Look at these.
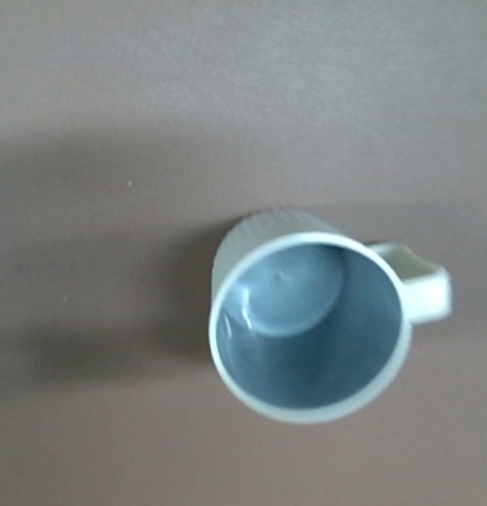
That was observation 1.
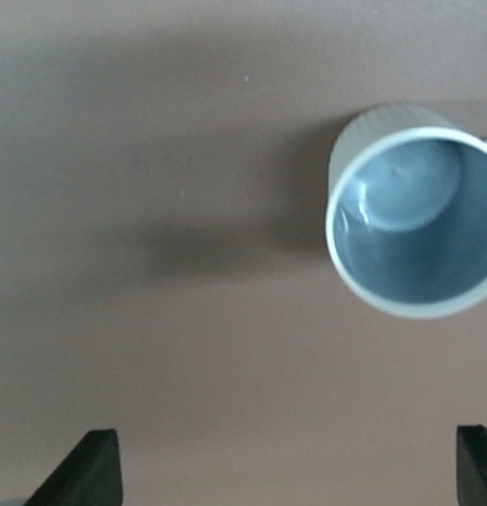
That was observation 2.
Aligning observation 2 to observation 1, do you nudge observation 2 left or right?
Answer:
Left.
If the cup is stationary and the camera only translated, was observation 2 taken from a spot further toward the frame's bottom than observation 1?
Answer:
Yes.
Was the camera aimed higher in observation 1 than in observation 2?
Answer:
Yes.
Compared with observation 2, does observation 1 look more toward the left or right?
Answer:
Right.
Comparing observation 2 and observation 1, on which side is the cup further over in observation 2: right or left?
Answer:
Right.
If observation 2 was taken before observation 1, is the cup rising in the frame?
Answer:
No.
